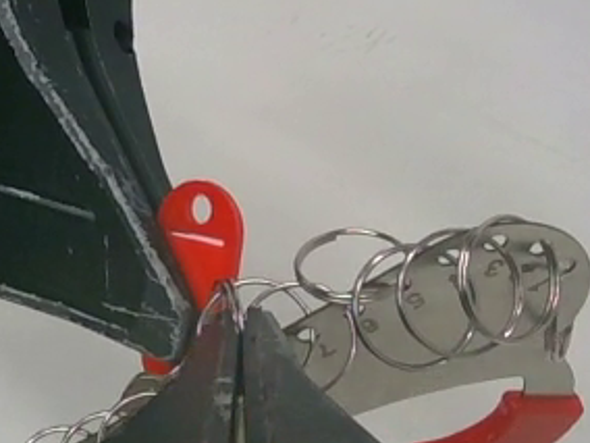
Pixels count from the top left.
- I want to know how far pixel (252, 46) is from the camera. Answer in metres. Format: JSON
- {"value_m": 0.684}
- Work out how far pixel (304, 389) is from the camera's viewpoint. Answer in metres. Format: JSON
- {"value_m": 0.104}
- Which object lies further away from the lens, pixel (11, 423) or pixel (422, 367)? Format: JSON
- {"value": "pixel (11, 423)"}
